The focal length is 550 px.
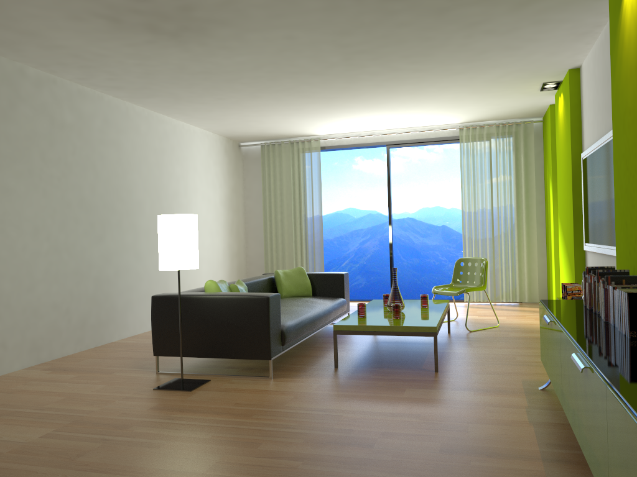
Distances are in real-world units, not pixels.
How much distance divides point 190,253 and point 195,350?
841mm

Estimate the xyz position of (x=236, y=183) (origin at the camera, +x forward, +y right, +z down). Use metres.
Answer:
(8.90, -1.33, -0.89)

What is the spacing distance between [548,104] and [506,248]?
2076mm

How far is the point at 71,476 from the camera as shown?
2503 mm

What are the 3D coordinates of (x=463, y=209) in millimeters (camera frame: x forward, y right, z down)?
(8089, 2130, -424)

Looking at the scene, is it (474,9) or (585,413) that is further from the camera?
(474,9)

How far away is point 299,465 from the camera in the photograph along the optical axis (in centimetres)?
255

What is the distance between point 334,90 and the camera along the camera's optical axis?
237 inches

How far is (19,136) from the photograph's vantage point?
475 cm

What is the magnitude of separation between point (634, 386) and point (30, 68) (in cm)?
514

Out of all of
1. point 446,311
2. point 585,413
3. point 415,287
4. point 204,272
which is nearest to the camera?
point 585,413

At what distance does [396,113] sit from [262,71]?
8.34 ft

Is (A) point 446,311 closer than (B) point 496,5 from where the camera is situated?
No

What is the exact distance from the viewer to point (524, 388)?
3.67 metres

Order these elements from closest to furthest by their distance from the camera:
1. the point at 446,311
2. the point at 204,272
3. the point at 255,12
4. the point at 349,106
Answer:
the point at 255,12
the point at 446,311
the point at 349,106
the point at 204,272

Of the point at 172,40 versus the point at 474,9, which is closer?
the point at 474,9

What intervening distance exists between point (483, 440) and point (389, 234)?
5850 millimetres

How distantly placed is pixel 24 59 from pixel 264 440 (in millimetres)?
3840

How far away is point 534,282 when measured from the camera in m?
7.79

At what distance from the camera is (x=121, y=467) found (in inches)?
102

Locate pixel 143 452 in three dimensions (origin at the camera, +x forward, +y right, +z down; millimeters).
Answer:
(2764, -877, 1074)

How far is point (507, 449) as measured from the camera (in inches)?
105

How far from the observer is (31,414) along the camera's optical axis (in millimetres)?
3437
